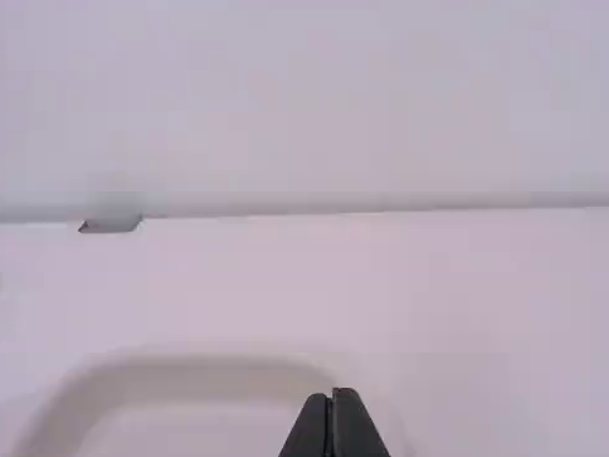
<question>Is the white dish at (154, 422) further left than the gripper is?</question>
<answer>yes</answer>
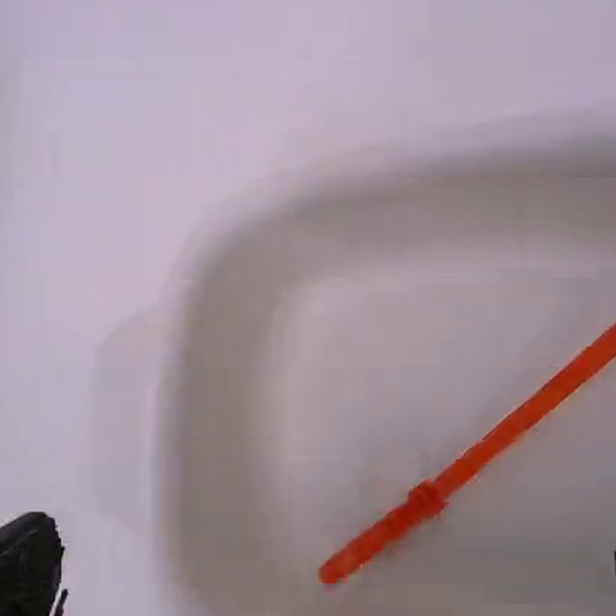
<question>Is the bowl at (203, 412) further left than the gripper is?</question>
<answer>yes</answer>
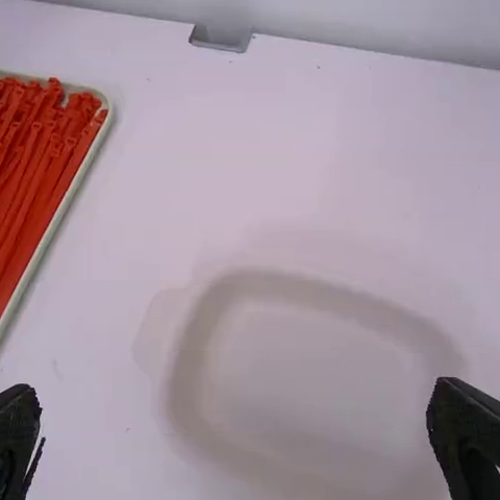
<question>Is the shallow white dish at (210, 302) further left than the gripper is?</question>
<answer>yes</answer>
